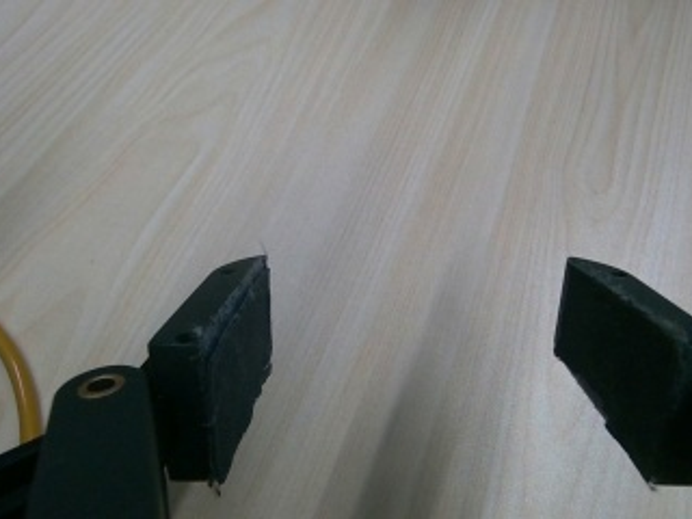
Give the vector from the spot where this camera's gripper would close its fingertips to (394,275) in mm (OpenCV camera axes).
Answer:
(1, -2, 56)

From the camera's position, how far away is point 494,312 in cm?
16.1

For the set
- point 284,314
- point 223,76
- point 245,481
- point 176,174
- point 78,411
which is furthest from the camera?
point 223,76

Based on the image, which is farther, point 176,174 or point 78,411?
point 176,174

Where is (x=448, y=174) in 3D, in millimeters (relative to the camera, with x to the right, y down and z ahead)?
(42, -35, 188)

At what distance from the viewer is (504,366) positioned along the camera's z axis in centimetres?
15.2

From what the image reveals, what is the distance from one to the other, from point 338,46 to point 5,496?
0.214m

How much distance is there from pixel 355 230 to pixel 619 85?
0.468 ft

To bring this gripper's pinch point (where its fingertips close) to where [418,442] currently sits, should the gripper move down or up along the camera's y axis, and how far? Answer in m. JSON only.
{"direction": "down", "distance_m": 0.049}

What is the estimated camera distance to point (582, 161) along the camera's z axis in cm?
18.8

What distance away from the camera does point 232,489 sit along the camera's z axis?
0.458 ft

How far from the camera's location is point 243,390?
83 millimetres

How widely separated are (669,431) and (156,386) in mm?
77

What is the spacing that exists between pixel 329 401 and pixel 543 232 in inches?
3.95

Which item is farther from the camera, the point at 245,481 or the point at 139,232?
the point at 139,232

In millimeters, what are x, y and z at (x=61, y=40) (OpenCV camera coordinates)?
(-137, -106, 234)

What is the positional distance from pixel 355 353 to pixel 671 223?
0.132 metres

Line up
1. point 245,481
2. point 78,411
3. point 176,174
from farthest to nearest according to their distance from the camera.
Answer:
point 176,174, point 245,481, point 78,411

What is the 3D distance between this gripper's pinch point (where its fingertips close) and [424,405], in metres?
0.053

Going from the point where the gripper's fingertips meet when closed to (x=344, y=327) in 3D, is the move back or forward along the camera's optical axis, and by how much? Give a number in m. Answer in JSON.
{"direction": "forward", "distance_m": 0.048}

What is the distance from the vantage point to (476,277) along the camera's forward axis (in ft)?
0.548

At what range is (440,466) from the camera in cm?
13.9

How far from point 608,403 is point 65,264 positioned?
17.9 centimetres

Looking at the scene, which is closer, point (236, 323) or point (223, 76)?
point (236, 323)

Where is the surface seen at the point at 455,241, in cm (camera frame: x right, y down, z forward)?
(4.1, -0.7, 17.4)

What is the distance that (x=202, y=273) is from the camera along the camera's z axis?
173 mm

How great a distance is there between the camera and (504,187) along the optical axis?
0.604 ft
